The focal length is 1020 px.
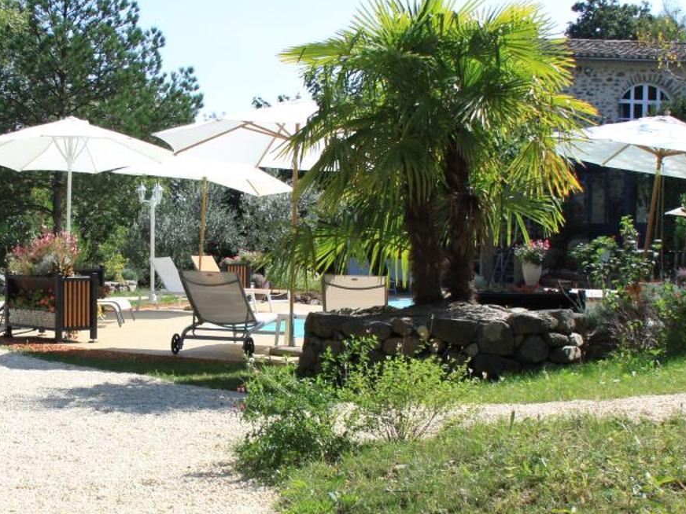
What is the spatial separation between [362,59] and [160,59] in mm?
18983

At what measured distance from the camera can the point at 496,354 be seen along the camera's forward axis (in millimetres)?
8839

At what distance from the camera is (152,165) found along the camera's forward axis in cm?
1384

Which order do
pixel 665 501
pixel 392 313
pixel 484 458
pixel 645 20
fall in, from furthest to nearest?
pixel 645 20 > pixel 392 313 > pixel 484 458 > pixel 665 501

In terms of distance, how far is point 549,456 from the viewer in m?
4.71

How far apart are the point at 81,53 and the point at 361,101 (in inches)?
671

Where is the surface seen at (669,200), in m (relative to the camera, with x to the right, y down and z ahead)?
(6.55, -1.10, 22.35)

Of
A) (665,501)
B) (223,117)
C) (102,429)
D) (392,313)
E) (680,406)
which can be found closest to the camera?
(665,501)

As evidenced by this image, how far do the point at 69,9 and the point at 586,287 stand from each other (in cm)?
1429

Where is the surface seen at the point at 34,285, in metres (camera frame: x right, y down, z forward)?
(-3.71, 0.33, 11.92)

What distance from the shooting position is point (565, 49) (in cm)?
950

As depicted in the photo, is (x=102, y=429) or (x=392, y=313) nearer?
(x=102, y=429)

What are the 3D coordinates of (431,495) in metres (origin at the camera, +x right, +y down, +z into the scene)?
(0.38, 1.04, 4.47)

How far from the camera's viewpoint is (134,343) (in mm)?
11911

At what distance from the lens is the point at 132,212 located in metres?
25.4

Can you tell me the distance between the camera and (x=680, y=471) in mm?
4230

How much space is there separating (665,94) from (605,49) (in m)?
1.80

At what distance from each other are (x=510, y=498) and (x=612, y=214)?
19833mm

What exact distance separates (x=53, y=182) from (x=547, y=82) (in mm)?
17181

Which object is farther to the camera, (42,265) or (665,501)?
(42,265)

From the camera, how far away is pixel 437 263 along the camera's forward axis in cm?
928

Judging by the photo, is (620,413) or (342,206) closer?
(620,413)

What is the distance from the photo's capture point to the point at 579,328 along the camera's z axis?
378 inches
